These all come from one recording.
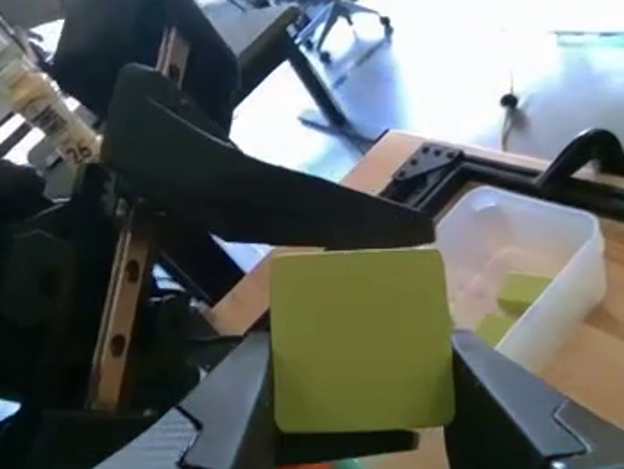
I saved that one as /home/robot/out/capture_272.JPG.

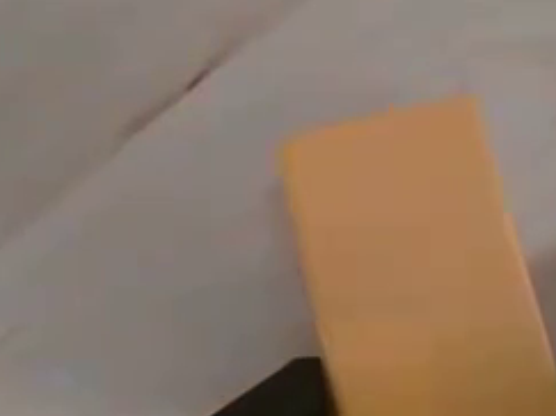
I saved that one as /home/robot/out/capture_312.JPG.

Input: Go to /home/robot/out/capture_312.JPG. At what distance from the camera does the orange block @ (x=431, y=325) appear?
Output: The distance from the camera to the orange block @ (x=431, y=325) is 93 millimetres.
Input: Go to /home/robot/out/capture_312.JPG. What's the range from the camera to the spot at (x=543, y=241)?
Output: The distance between the lens and the spot at (x=543, y=241) is 103 millimetres.
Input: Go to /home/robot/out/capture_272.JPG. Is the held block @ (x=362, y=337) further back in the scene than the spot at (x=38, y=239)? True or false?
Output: false
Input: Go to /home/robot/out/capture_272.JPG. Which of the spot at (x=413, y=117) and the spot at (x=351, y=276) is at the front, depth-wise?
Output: Of the spot at (x=413, y=117) and the spot at (x=351, y=276), the one in front from the camera's view is the spot at (x=351, y=276).
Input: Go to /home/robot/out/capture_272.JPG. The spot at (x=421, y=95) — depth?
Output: The camera sees the spot at (x=421, y=95) at a depth of 2619 millimetres.
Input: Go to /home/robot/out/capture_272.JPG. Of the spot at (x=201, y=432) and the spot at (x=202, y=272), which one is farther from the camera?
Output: As for the spot at (x=202, y=272) and the spot at (x=201, y=432), the farther away is the spot at (x=202, y=272).
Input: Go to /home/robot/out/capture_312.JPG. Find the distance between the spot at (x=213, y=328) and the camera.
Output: Along the camera's viewing axis, the spot at (x=213, y=328) is 107 millimetres out.
